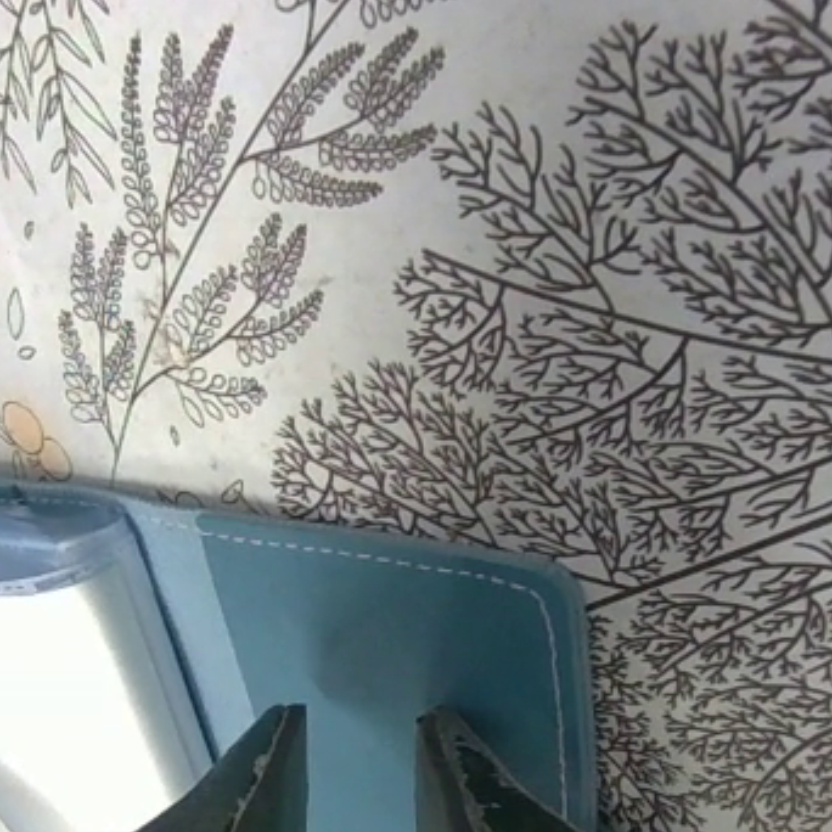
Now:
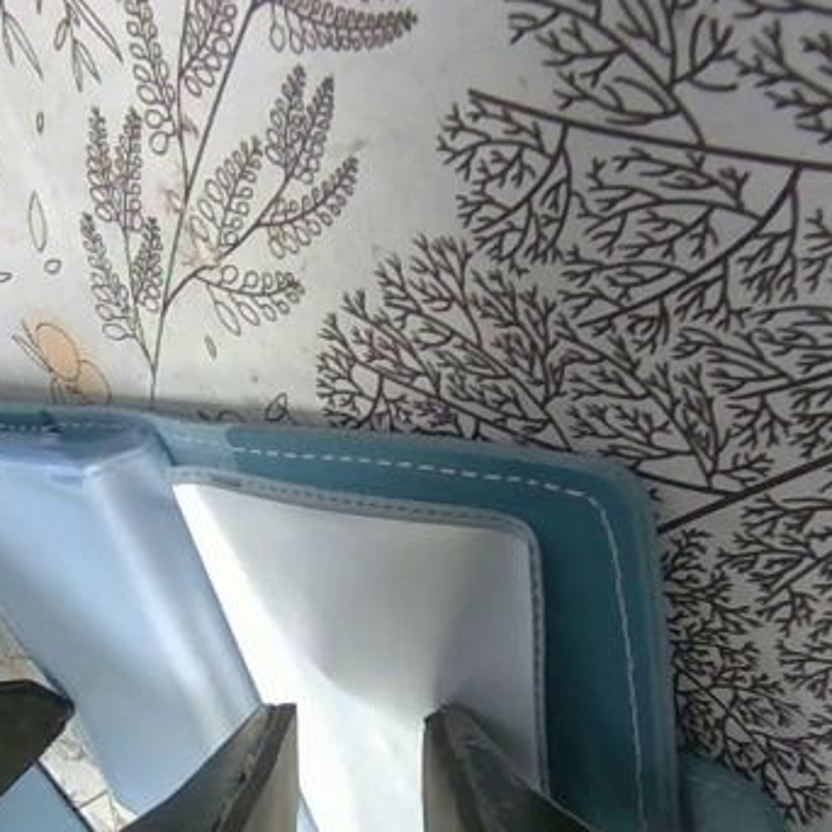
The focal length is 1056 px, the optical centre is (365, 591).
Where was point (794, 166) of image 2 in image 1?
[683, 336]
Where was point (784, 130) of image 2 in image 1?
[676, 308]
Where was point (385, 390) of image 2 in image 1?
[334, 484]
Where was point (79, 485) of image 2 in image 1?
[52, 557]
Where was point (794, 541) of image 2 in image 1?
[679, 629]
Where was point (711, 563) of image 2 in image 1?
[611, 644]
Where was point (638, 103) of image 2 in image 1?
[562, 275]
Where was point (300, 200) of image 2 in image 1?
[269, 320]
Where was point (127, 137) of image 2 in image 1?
[112, 251]
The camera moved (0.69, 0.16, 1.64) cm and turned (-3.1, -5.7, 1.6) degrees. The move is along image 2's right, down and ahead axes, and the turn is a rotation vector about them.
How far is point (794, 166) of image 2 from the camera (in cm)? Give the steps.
Match in image 1: (683, 336)
Lens distortion: small
Corrected for the turn = (683, 336) rotated by (3.1, 5.7, -1.6) degrees = (799, 253)
Shift in y = 253 - 166 = 87 px
Pixels from centre = 253 - 591 = -338 px
Depth = (focal length * move down - pixels from centre * move ahead) / shift = (1056 * 0.16 - (-338) * 1.64) / 87 = (168.96 - (-554.32)) / 87 = 723.28 / 87 = 8.3 cm
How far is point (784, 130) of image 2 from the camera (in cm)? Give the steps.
Match in image 1: (676, 308)
Lens distortion: small
Corrected for the turn = (676, 308) rotated by (3.1, 5.7, -1.6) degrees = (791, 224)
Shift in y = 224 - 130 = 94 px
Pixels from centre = 224 - 591 = -367 px
Depth = (focal length * move down - pixels from centre * move ahead) / shift = (1056 * 0.16 - (-367) * 1.64) / 94 = (168.96 - (-601.88)) / 94 = 770.84 / 94 = 8.2 cm
